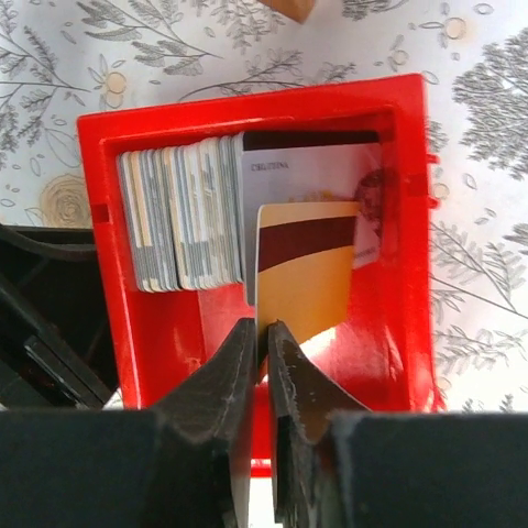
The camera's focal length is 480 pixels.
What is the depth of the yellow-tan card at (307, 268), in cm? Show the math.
True size ≈ 4.9 cm
Edge pixels: (307, 202), (307, 339)
Size in the image = 339 - 202 = 137 px
Distance from the camera = focal length × true size / size in the image = 480 × 4.9 / 137 = 17.2 cm
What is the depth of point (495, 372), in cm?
24.2
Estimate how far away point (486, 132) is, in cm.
21.8
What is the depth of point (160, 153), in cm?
17.0
